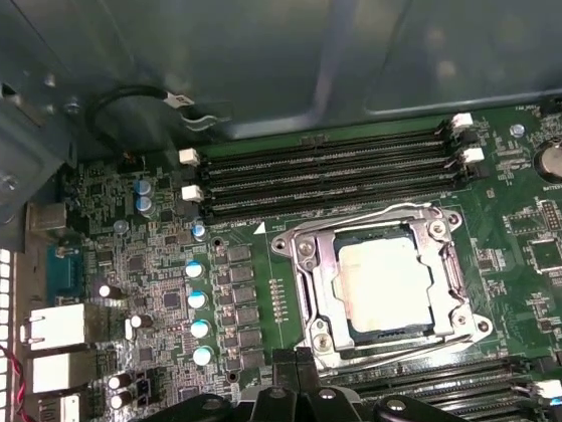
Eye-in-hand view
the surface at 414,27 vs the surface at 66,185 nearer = the surface at 414,27
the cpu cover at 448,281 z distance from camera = 7.9 inches
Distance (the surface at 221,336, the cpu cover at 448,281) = 4.6 inches
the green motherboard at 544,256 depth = 8.4 inches
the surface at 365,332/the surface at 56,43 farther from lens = the surface at 365,332
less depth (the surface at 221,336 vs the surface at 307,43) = the surface at 307,43
